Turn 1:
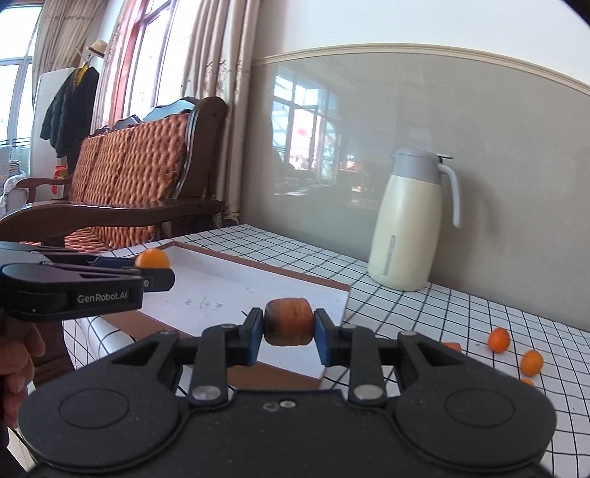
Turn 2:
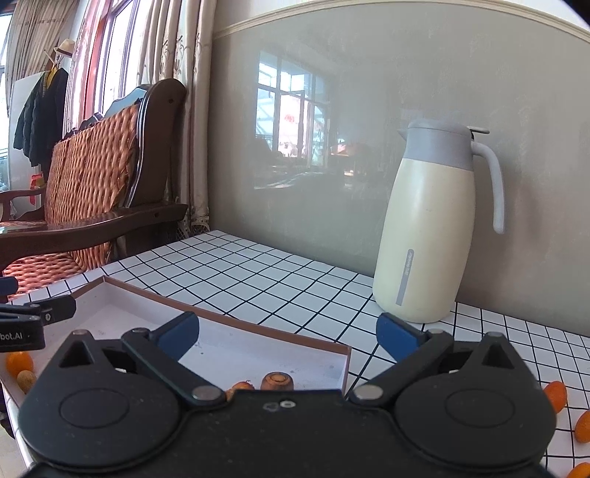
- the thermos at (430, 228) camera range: 31.2 cm
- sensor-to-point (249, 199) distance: 66.0 cm
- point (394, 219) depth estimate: 35.0 cm
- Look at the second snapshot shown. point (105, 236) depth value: 49.6 cm
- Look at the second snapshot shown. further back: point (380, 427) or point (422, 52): Point (422, 52)
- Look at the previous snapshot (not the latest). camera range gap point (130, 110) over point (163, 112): 78.3 cm
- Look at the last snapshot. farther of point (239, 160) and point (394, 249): Point (239, 160)
